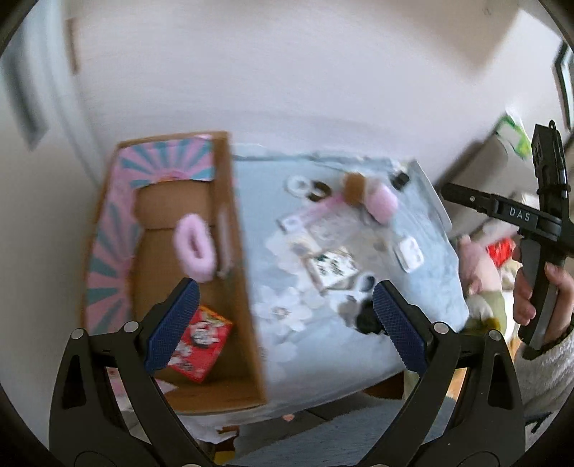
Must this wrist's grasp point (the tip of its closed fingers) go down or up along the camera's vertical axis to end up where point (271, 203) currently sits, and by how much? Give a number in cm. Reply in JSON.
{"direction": "up", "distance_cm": 8.2}

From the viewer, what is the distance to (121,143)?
0.765 feet

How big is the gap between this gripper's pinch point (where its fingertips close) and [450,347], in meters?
0.097

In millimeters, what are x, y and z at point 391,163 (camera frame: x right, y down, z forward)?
(240, -153, 442)

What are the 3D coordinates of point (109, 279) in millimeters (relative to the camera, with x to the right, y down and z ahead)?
(-203, 55, 193)

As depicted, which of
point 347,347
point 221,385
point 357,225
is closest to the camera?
point 221,385

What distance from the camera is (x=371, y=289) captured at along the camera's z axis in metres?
0.322

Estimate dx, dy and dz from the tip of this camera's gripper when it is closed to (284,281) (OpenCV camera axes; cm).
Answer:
(0.0, 3.4, 17.2)

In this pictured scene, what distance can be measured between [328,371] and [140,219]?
13.66 inches

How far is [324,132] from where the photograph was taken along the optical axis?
1.138 ft

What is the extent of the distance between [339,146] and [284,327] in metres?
0.321

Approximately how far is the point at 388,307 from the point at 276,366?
0.700 ft

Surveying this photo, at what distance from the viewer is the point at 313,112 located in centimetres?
31.1

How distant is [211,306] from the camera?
261 mm

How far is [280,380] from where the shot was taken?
0.766ft

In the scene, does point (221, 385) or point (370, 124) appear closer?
point (221, 385)

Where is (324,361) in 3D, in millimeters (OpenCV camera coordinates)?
(52, 172, 255)

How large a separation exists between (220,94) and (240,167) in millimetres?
147

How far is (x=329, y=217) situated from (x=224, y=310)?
227 mm

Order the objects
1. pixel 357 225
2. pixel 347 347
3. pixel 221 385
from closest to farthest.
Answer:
pixel 221 385 < pixel 347 347 < pixel 357 225

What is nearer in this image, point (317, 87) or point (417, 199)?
point (317, 87)

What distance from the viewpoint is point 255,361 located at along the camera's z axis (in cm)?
17.1

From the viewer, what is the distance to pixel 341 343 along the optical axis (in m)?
0.272

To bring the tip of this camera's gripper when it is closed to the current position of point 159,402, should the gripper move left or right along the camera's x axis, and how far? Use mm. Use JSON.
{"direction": "left", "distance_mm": 32}

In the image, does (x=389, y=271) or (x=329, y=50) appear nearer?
(x=329, y=50)

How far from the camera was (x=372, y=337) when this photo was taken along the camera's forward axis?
0.923ft

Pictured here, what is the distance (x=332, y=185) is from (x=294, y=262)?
0.582 ft
